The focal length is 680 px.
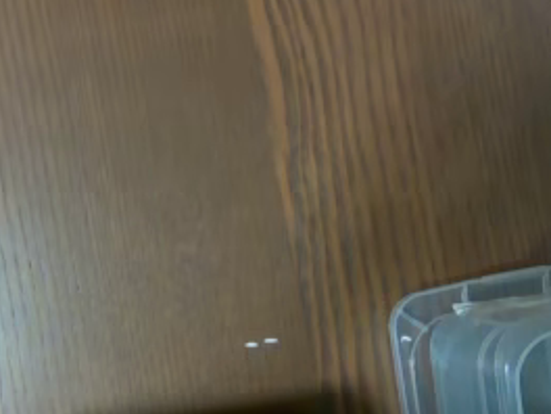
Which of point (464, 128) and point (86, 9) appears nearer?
point (86, 9)

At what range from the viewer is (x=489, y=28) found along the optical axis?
15.94 inches

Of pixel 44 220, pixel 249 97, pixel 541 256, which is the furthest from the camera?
pixel 541 256

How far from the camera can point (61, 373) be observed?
13.50 inches

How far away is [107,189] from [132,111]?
0.044m

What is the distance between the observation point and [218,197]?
14.42 inches

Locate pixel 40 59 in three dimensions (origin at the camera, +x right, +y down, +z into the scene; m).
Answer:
(-0.125, -0.079, 0.348)

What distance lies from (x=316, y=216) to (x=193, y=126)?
8.2 centimetres

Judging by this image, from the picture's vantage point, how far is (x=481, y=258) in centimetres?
39.7

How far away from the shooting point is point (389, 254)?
1.265 ft

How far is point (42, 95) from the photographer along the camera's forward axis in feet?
1.141

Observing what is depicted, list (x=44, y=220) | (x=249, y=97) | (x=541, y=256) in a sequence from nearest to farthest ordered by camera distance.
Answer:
(x=44, y=220)
(x=249, y=97)
(x=541, y=256)

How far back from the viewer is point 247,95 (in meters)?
0.373

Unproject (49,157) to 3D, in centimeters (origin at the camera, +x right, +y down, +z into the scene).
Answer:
(-12.0, -2.6, 34.7)

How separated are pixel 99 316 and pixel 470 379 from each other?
19.7cm

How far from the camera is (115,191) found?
13.94 inches

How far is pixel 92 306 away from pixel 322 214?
0.133 meters

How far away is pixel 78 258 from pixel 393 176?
0.177 meters

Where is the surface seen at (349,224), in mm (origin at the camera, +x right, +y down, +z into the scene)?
(38, 10, 382)

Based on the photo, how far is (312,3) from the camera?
1.257 ft

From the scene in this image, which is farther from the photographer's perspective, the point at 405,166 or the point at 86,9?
the point at 405,166

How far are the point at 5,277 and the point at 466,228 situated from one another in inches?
9.92
